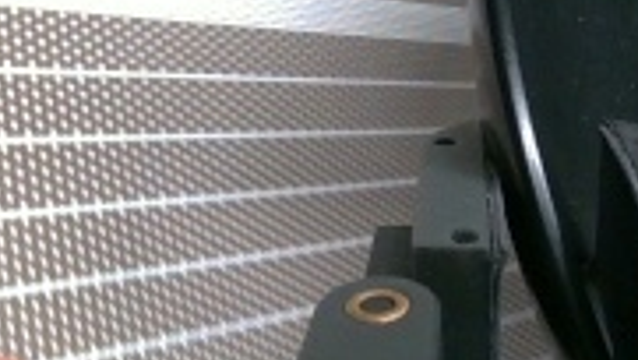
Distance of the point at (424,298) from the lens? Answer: Around 7.2cm.
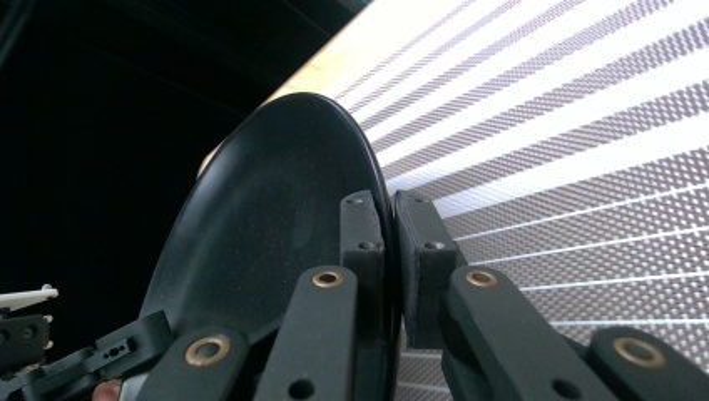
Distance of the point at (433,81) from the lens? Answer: Around 21.5cm.
